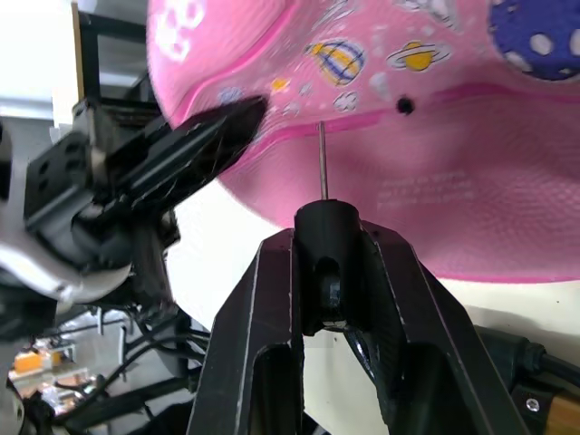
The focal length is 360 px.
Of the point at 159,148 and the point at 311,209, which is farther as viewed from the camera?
the point at 159,148

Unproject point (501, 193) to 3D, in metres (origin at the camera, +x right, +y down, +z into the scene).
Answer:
(0.067, -0.006, 0.112)

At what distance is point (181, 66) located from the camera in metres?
0.116

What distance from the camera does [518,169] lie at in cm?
10.7

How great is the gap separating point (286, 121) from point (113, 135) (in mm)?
82

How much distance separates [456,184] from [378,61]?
49mm

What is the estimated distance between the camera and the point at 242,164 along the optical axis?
0.162 meters

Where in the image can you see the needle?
(321, 159)

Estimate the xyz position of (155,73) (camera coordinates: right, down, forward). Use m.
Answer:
(-0.047, -0.049, 0.123)

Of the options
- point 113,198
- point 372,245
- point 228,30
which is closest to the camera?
point 372,245

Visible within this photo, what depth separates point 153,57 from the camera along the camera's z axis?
0.118 metres

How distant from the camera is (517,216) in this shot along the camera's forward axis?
11.0 centimetres

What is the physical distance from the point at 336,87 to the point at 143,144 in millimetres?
84

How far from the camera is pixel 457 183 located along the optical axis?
0.396 feet

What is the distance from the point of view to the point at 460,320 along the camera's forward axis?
62 mm

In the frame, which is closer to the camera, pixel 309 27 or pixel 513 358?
pixel 309 27

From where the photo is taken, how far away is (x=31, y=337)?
0.158m

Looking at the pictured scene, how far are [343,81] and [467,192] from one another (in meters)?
0.057
